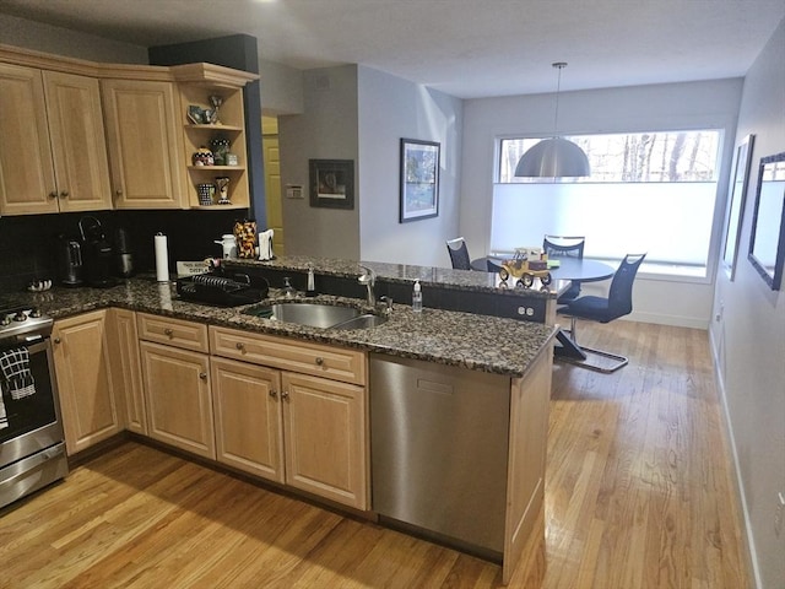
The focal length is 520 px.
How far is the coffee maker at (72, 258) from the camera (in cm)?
311.7
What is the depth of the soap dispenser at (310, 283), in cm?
293.6
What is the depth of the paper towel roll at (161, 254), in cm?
330.9
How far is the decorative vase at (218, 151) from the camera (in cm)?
341.6
